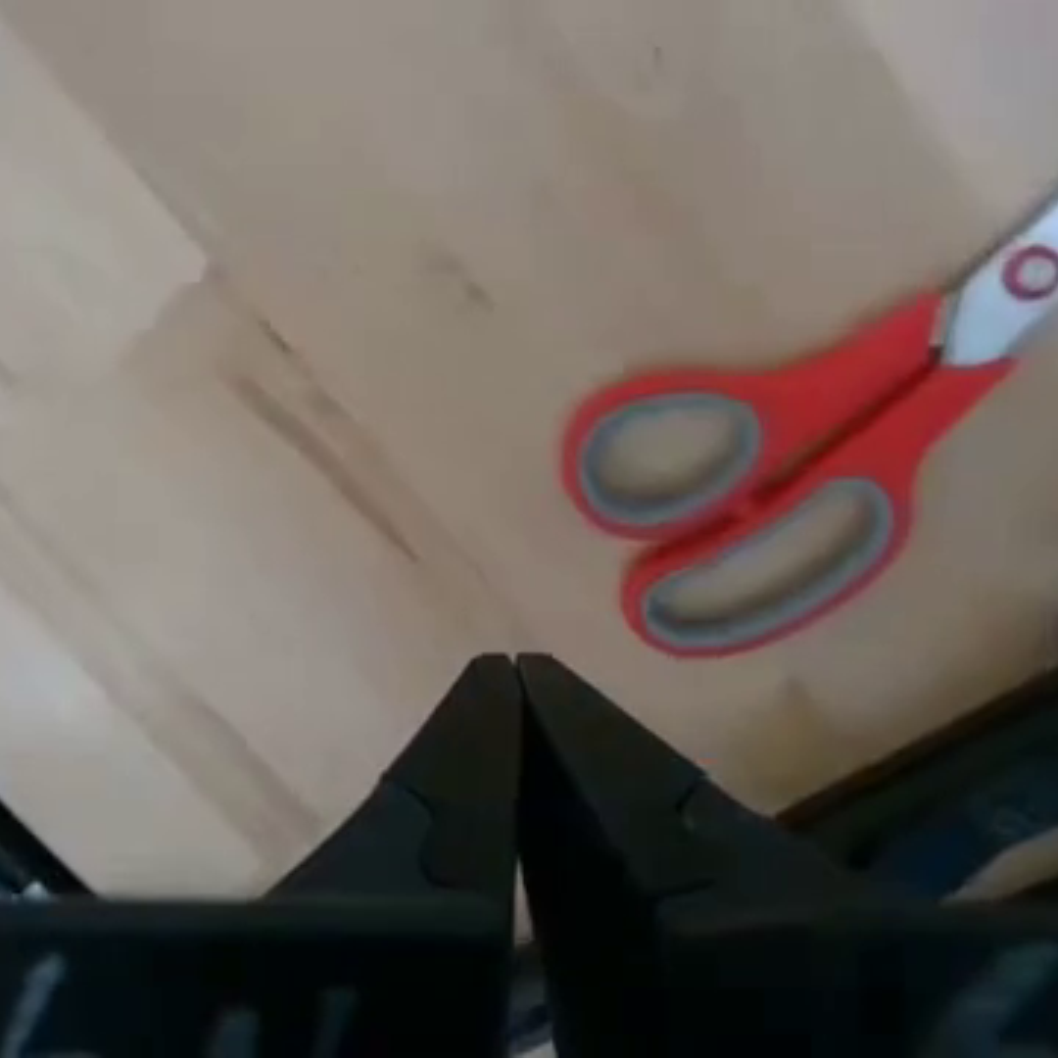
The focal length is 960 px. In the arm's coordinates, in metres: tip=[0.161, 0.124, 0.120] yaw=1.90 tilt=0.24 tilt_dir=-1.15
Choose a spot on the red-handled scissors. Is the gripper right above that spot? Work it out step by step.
Red-handled scissors: at (833, 483)
Where the gripper would land: (608, 401)
Gap right in the image: about 0.053 m
Gap up in the image: about -0.016 m
Image right, in the arm's axes = (cos(yaw), sin(yaw)) = (cos(1.90), sin(1.90)) = (-0.323, 0.946)
Image up, in the arm's axes = (-sin(yaw), cos(yaw)) = (-0.946, -0.323)
Move = gap right * image right + gap up * image up = 0.053 * (-0.323, 0.946) + (-0.016) * (-0.946, -0.323) = (-0.002, 0.055) m
New position = tip + move = (0.161, 0.124) + (-0.002, 0.055) = (0.159, 0.179) m
Distance to move = sqrt((-0.002)^2 + 0.055^2) = 0.055 m
Lined up (within 0.02 m)? 0.055 >= 0.02, so no
